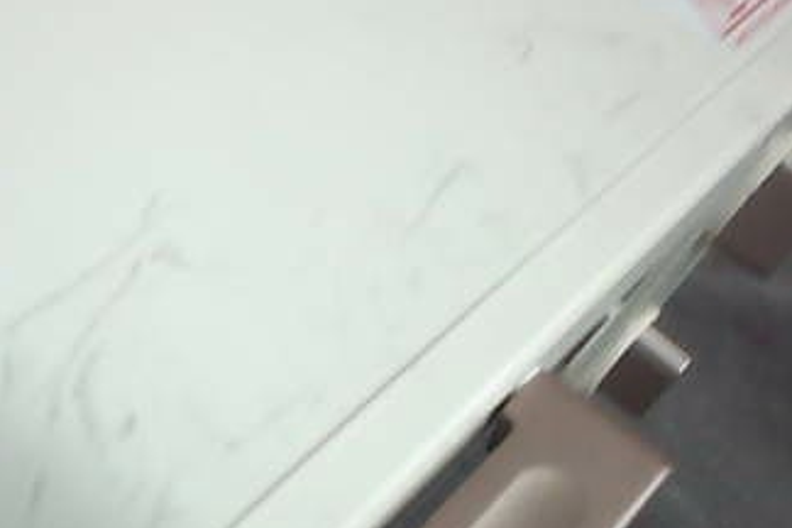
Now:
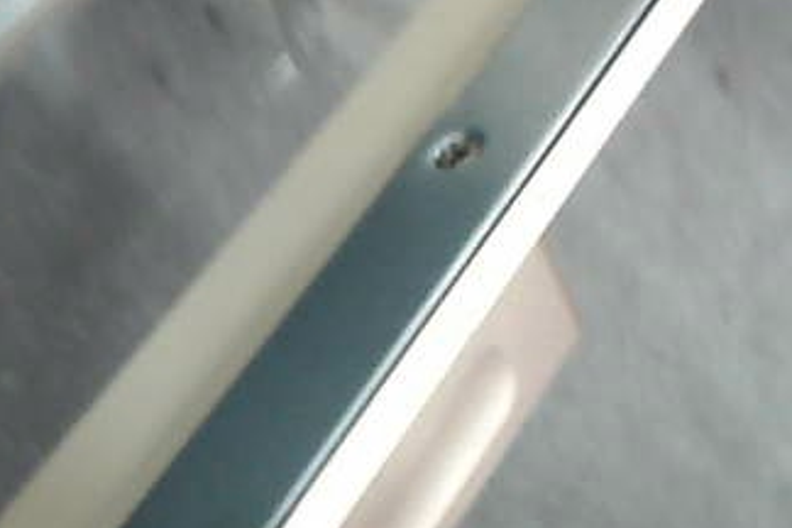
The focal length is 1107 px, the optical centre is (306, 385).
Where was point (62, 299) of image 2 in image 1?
out of view
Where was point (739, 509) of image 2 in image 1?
out of view
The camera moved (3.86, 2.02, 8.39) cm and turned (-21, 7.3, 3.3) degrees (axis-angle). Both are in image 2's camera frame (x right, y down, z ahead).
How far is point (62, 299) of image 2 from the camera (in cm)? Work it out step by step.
Same point in image 1: out of view, so can't triangulate
Estimated depth: about 26.9 cm
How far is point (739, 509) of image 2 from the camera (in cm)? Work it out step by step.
Same point in image 1: out of view, so can't triangulate
Estimated depth: about 31.2 cm
